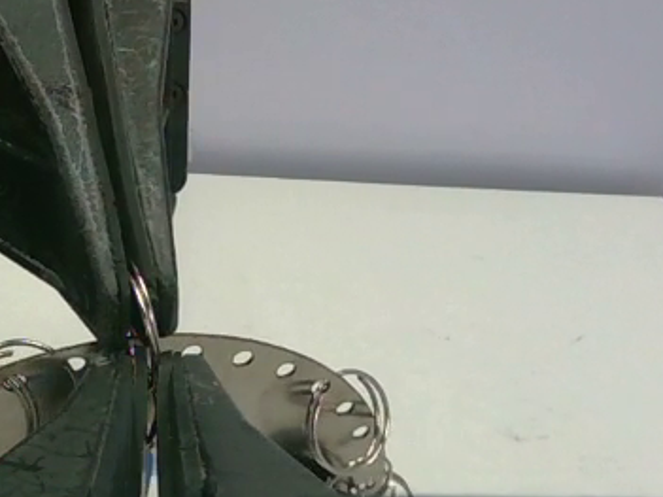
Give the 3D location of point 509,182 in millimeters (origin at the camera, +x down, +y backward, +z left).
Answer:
(-67, -884, -173)

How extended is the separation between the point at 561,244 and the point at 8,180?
0.701 meters

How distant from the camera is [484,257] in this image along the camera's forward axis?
2.528 feet

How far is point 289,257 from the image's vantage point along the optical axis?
2.291 ft

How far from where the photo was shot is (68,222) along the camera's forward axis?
0.461 feet

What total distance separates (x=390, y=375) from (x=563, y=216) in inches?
12.21

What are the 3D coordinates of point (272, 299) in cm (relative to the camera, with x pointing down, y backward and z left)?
(4.0, -65.6, 4.9)

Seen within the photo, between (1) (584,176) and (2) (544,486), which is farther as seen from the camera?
(1) (584,176)

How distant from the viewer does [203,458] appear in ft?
0.301

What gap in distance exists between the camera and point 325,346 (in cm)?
63.5

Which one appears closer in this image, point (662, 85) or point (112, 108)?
point (112, 108)

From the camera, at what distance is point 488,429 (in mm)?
620

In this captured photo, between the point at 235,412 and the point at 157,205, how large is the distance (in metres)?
0.046

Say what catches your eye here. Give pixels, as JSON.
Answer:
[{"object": "perforated ring plate", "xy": [259, 367]}]

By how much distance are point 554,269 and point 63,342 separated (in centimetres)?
44.8

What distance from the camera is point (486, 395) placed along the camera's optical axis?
645 mm

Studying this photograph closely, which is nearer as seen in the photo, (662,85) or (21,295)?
(21,295)

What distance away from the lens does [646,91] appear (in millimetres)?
844
